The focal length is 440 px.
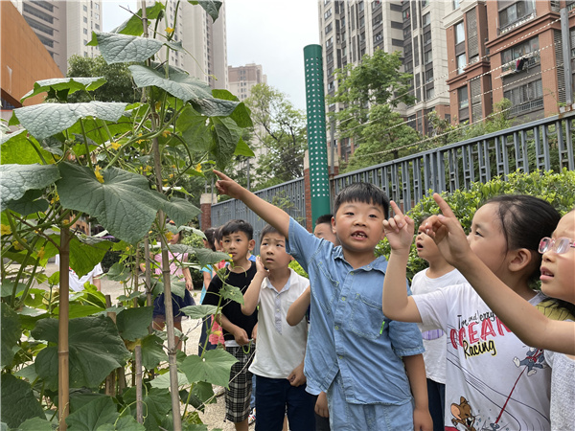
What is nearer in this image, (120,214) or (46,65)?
(120,214)

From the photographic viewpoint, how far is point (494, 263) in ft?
4.57

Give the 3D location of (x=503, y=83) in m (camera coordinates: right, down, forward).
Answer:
(14.43, -8.80, 29.09)

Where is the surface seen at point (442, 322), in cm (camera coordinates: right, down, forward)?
(55, 38, 155)

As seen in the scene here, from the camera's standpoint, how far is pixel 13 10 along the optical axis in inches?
355

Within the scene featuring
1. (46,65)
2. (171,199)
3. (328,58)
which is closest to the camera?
(171,199)

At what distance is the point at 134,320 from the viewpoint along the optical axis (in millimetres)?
1224

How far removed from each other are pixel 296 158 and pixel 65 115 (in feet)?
87.8

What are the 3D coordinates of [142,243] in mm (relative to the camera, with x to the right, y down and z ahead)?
(-519, 101, 1557)

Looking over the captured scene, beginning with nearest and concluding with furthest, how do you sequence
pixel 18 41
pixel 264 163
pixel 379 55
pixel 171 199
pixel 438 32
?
pixel 171 199, pixel 18 41, pixel 379 55, pixel 264 163, pixel 438 32

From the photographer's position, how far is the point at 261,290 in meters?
2.62

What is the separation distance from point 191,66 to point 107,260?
41.6 feet

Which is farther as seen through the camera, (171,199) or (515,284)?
(515,284)

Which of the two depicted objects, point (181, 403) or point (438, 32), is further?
point (438, 32)

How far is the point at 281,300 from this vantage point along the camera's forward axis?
2510 mm

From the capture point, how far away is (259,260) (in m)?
2.54

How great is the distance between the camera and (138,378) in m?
1.15

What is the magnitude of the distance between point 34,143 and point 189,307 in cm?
81

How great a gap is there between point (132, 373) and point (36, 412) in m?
0.52

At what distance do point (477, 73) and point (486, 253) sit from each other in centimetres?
3349

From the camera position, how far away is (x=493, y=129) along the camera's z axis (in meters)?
17.6

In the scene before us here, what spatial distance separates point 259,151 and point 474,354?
1425 inches

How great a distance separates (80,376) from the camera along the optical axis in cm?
104
